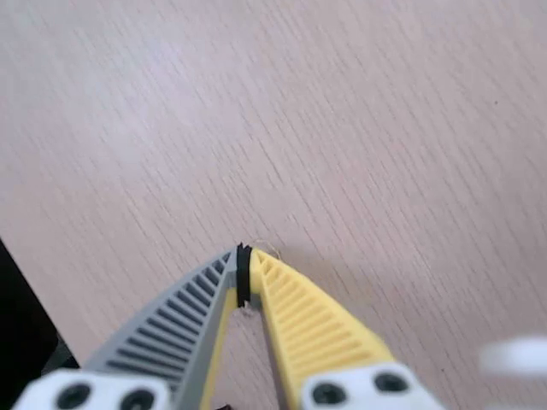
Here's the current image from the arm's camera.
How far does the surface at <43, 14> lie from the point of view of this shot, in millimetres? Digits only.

135

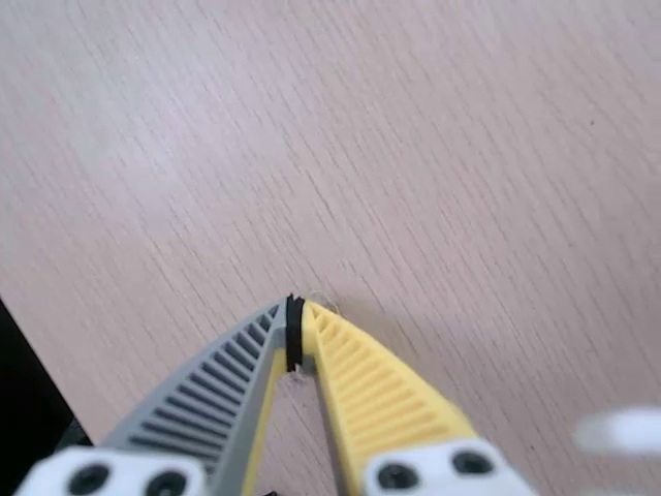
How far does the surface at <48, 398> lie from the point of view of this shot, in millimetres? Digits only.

156

